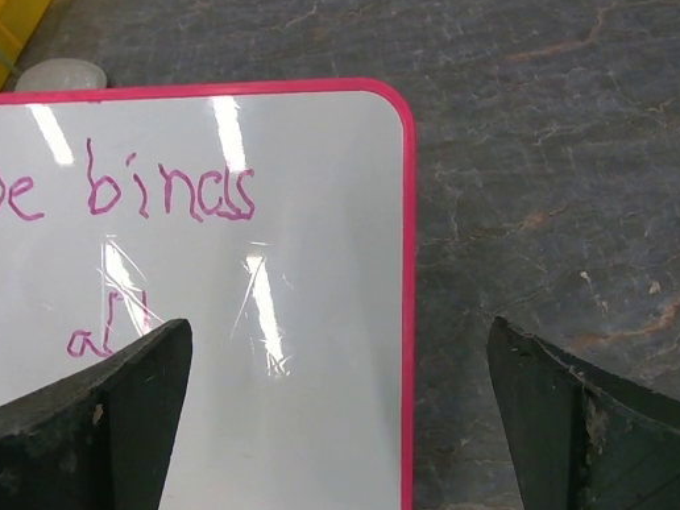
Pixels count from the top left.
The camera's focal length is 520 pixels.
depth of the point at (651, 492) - 6.9 cm
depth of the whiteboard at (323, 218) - 24.7 cm
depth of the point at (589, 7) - 48.1 cm
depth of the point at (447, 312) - 37.0 cm
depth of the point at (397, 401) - 25.6 cm
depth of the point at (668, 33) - 45.6 cm
